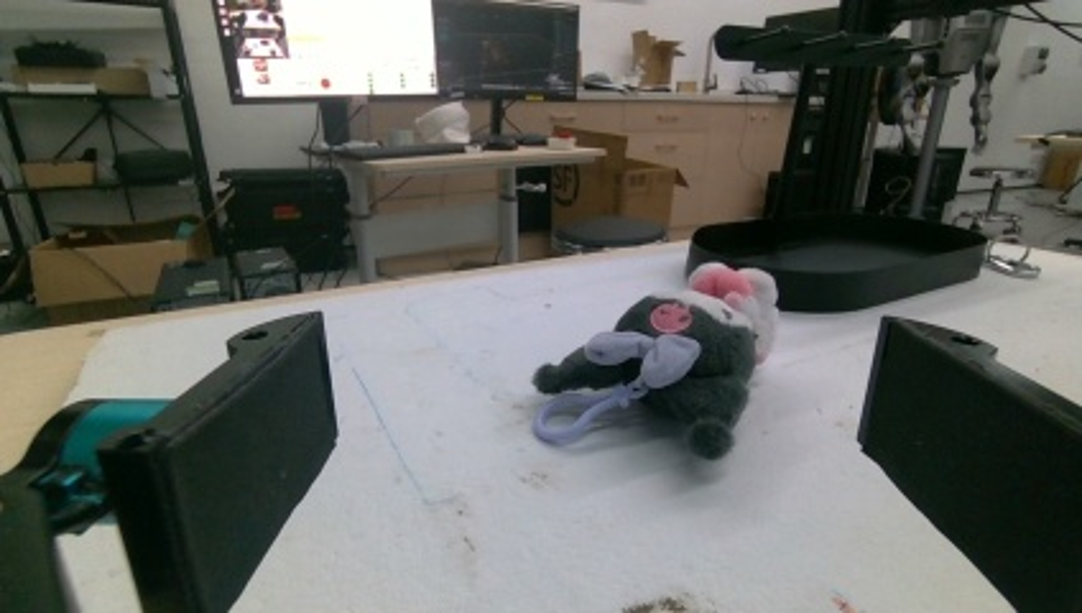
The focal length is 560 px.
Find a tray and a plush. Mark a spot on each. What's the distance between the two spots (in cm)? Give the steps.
Tray: at (851, 272), depth ≈ 38.1 cm
Plush: at (674, 361), depth ≈ 22.4 cm
Gap in the image plane ≈ 16.7 cm
Depth gap = 38.1 - 22.4 = 15.7 cm
Distance = √(gap in the image plane² + depth gap²) = √(16.7² + 15.7²) = 22.9 cm
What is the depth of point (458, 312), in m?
0.39
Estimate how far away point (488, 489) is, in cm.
21.1
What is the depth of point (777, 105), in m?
3.17
